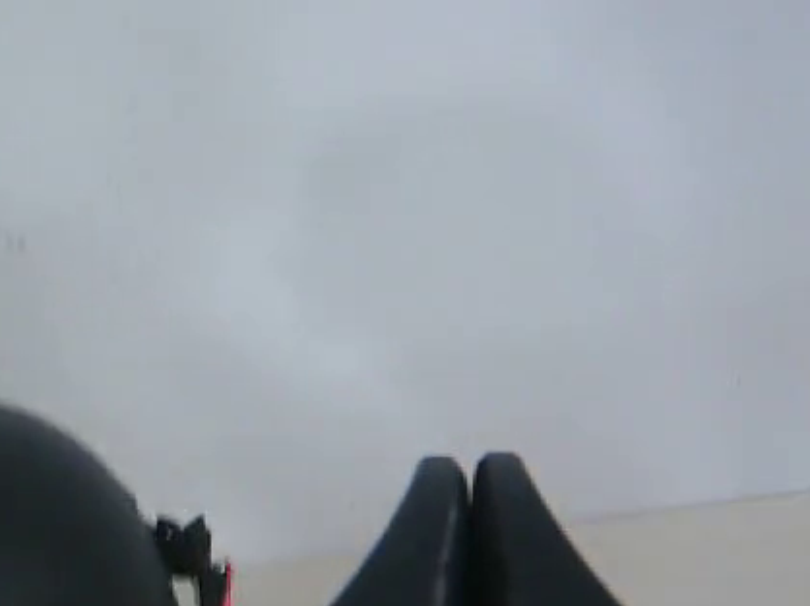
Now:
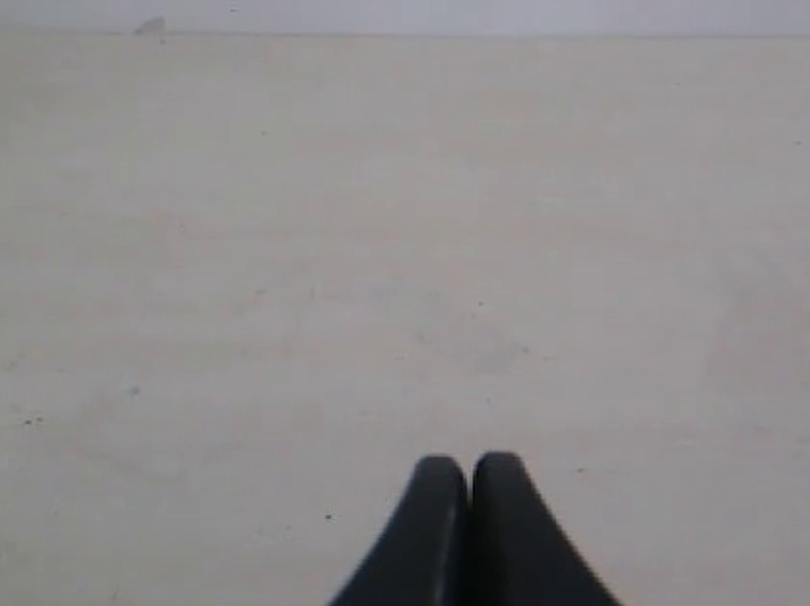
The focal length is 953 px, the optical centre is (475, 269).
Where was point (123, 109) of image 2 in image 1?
out of view
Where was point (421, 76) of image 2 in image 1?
[740, 550]
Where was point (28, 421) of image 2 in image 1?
out of view
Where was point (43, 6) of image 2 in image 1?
hidden
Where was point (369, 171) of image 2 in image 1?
out of view
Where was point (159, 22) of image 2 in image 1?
hidden
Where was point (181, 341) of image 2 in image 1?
out of view
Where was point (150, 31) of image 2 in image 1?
hidden
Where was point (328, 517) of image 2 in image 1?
out of view
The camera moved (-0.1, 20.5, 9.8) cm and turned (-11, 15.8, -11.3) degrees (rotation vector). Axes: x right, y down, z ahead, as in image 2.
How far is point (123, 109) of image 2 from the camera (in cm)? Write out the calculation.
Same point in image 1: out of view, so can't triangulate
Estimated depth ≈ 58.8 cm
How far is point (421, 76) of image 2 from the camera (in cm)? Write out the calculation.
Same point in image 1: (740, 550)
Lens distortion: small
Corrected for the turn = (740, 550) rotated by (11, -15.8, 11.3) degrees = (429, 372)
Disparity in y = 372 − 76 = 296 px
Pixels from centre = 372 − 269 = 103 px
Depth = (focal length × move down − pixels from centre × move ahead) / disparity = (953 × 20.5 − 103 × 9.8) / 296 = (19536.5 − 1009.4) / 296 = 18527.1 / 296 = 62.6 cm
